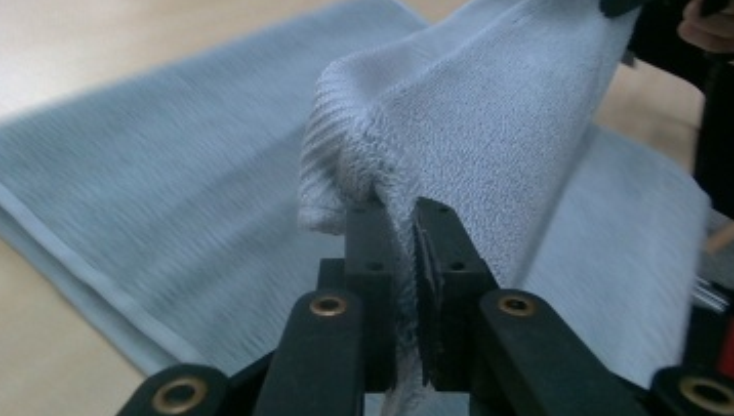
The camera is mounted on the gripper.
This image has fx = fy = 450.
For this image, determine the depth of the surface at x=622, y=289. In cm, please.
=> 25.7 centimetres
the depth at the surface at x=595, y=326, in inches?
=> 9.2 inches
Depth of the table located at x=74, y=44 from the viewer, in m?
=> 0.295 metres
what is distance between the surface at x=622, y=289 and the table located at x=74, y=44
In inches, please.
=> 15.0 inches
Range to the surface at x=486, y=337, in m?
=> 0.068 metres
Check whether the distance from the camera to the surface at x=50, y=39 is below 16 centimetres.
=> no
